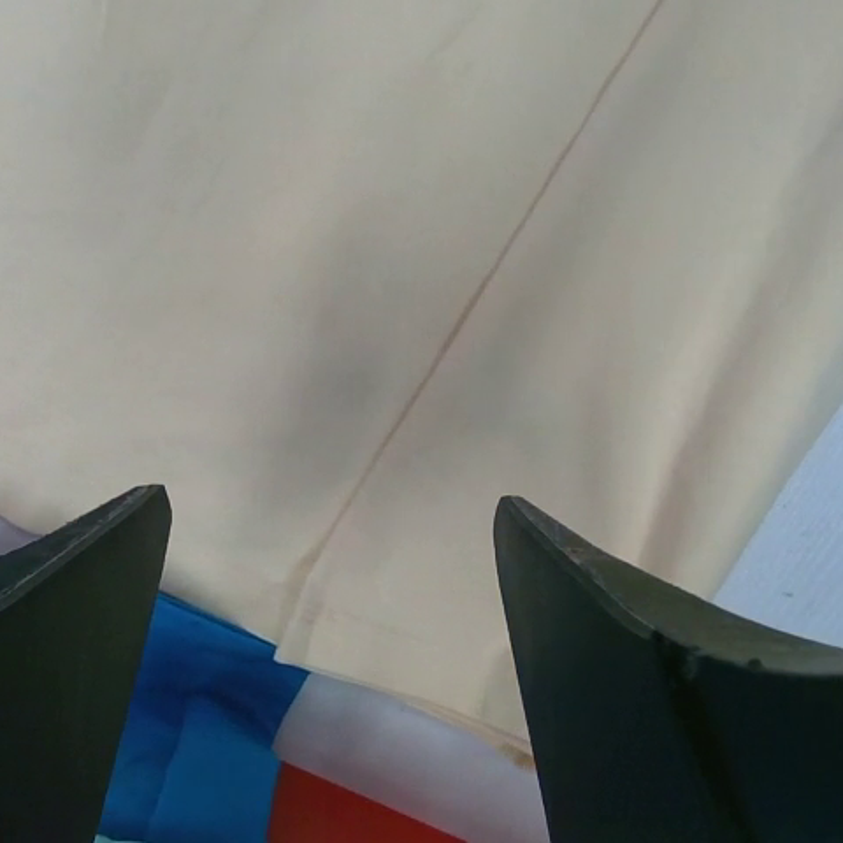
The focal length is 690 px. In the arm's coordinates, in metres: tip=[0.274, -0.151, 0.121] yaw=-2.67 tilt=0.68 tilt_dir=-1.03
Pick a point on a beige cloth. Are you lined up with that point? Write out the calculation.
Beige cloth: pixel (118, 244)
Spot straight below the gripper: (359, 415)
Gap right in the picture ≈ -0.086 m
Gap up in the picture ≈ 0.061 m
Picture right, in the arm's axes = (cos(yaw), sin(yaw)) = (cos(-2.67), sin(-2.67)) = (-0.891, -0.454)
Picture up, in the arm's axes = (-sin(yaw), cos(yaw)) = (0.454, -0.891)
Move = gap right × picture right + gap up × picture up = -0.086 × (-0.891, -0.454) + 0.061 × (0.454, -0.891) = (0.104, -0.015) m
Target = tip + move = (0.274, -0.151) + (0.104, -0.015) = (0.378, -0.166) m
Distance to move = √(0.104² + (-0.015)²) = 0.105 m
Lined up (within 0.02 m)? 0.105 ≥ 0.02, so no
